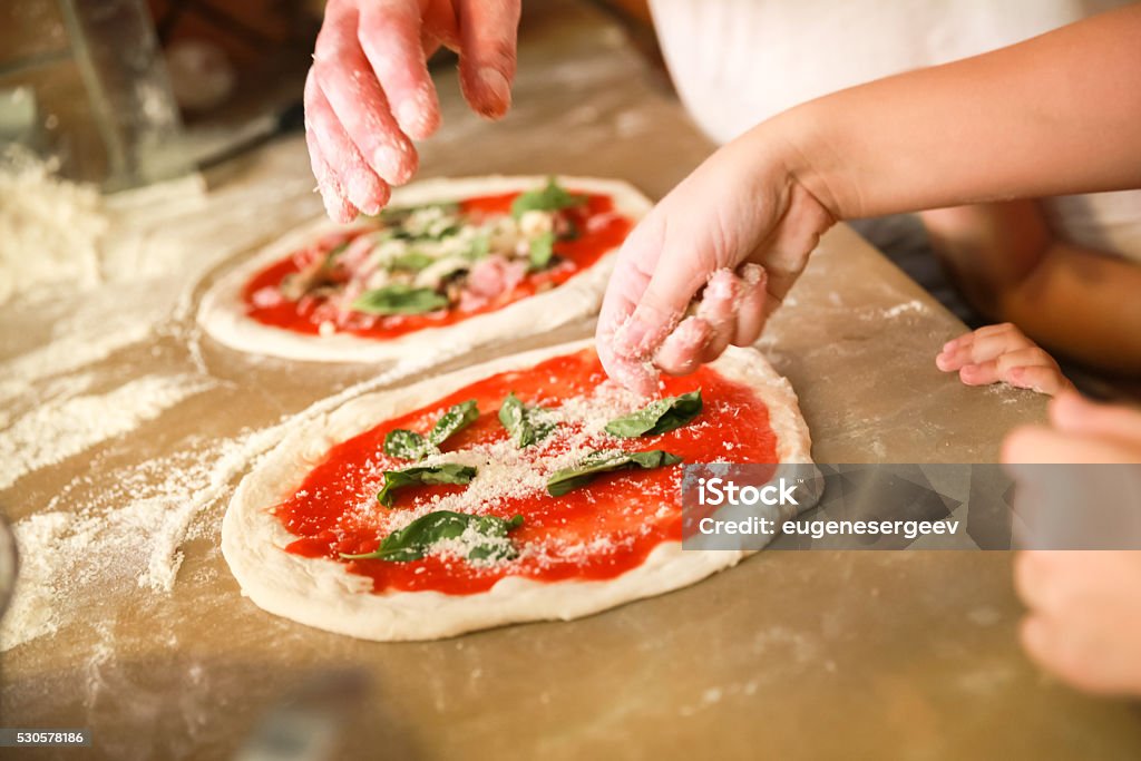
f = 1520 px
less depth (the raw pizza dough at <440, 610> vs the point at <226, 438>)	raw pizza dough at <440, 610>
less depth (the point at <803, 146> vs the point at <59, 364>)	point at <803, 146>
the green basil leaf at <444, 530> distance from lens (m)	0.673
